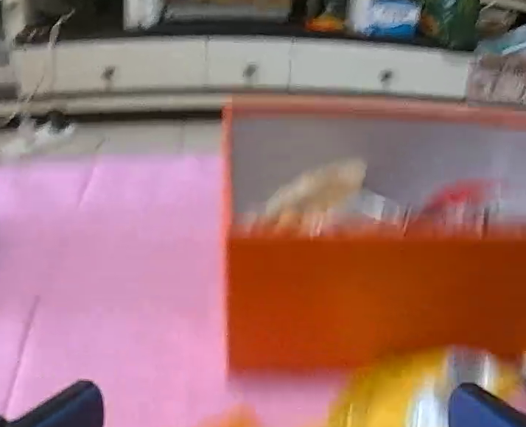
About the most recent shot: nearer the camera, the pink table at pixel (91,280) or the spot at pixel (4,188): the pink table at pixel (91,280)
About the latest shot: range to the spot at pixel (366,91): 161 cm
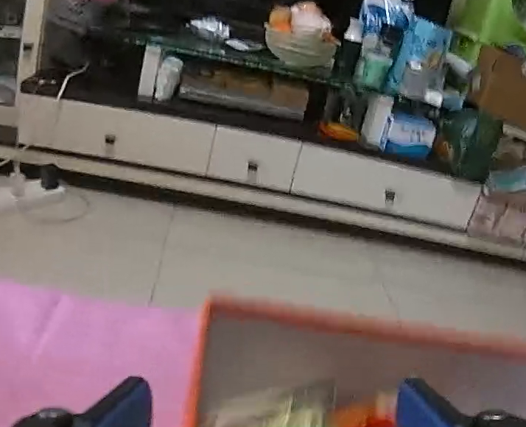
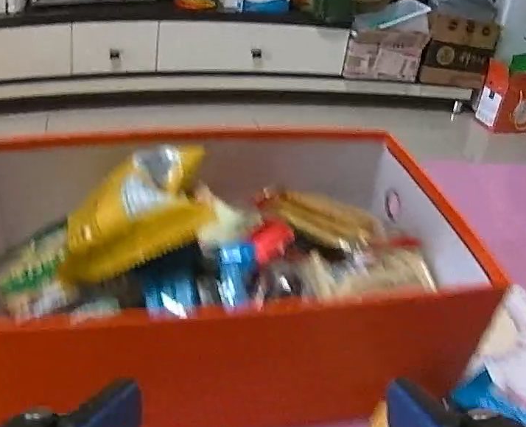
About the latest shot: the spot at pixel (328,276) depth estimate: 30 cm
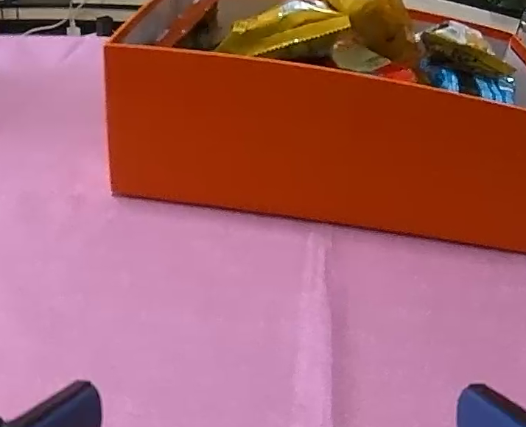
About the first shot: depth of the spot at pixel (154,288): 36 cm
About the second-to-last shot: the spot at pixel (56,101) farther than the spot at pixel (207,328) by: 132 cm
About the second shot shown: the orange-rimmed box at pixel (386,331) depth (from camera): 34 cm
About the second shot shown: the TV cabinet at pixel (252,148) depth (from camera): 151 cm
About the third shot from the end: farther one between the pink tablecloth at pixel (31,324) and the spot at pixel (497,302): the spot at pixel (497,302)
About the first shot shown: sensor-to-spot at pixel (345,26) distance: 159 cm
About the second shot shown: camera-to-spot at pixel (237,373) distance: 35 cm
